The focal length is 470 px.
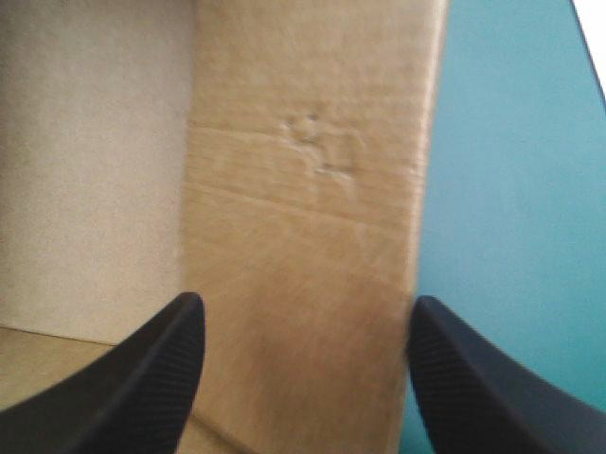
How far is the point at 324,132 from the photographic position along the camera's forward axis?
13.4 centimetres

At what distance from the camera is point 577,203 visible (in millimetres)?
232

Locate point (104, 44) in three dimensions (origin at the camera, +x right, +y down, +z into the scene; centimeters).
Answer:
(-10.7, -8.7, 25.5)

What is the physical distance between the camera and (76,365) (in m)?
0.23

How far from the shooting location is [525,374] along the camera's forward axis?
8.4 centimetres

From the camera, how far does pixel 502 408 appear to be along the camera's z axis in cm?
7.3

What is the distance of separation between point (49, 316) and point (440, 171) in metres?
0.22

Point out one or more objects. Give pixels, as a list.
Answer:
- upright side wall [303,189]

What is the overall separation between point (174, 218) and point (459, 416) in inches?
7.40

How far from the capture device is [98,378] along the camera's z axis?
79 millimetres

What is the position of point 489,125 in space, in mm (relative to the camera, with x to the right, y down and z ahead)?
(94, -40, 237)

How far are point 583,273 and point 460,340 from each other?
17.2cm

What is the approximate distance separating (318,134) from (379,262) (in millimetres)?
40

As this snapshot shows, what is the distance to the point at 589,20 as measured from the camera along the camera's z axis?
9.20 inches

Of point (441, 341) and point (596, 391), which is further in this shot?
point (596, 391)

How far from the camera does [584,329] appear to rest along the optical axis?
23.0cm

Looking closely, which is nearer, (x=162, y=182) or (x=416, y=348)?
(x=416, y=348)

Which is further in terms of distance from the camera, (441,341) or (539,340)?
(539,340)
